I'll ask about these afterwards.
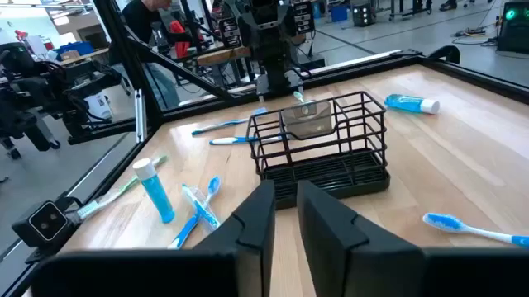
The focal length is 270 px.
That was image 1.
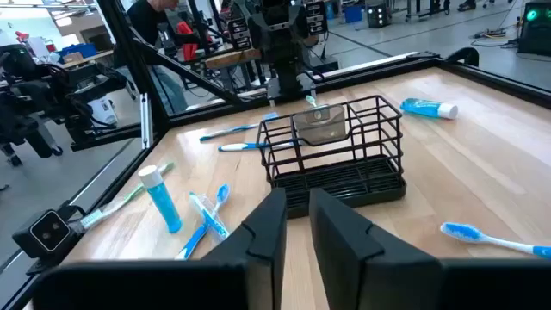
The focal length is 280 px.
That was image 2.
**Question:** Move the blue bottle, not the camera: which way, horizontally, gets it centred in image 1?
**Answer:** right

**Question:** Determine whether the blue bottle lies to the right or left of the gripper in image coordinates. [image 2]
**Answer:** left

